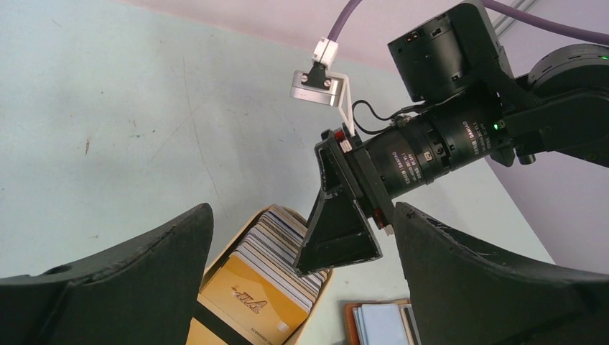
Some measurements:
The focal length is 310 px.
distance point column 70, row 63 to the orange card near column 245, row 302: 0.34 m
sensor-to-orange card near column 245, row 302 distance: 0.27 m
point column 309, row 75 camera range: 0.24 m
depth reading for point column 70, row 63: 0.36 m
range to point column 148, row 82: 0.40 m
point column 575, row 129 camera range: 0.19 m
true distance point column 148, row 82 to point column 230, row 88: 0.11 m
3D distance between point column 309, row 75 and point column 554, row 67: 0.17 m
